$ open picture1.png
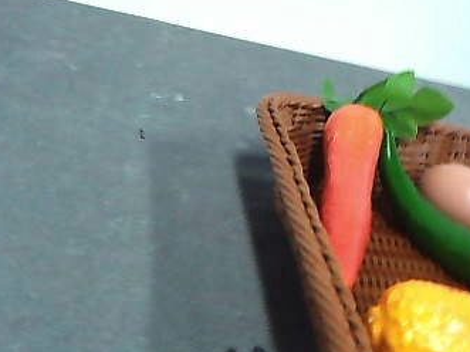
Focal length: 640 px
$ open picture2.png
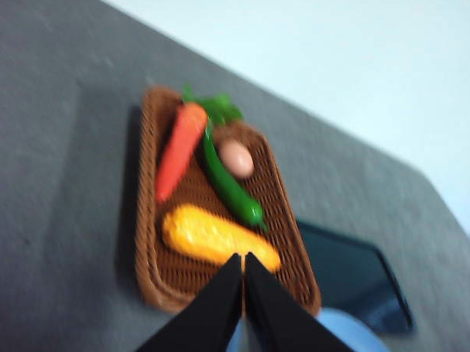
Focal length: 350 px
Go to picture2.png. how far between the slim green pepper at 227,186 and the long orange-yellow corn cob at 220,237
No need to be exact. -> Around 10 centimetres, point to point.
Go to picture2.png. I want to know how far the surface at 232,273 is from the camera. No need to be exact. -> 10 centimetres, roughly.
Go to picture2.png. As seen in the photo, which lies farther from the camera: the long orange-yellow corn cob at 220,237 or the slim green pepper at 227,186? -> The slim green pepper is the more distant one.
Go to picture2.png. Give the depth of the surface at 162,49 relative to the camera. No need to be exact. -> I'd estimate 66 centimetres.
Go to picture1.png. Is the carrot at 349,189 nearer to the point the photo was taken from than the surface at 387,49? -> yes
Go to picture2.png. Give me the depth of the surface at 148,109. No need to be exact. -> The surface at 148,109 sits about 41 centimetres away.
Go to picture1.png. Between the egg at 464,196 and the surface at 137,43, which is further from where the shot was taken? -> I'd go with the surface at 137,43.
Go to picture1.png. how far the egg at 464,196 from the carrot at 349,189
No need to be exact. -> It's about 10 centimetres.
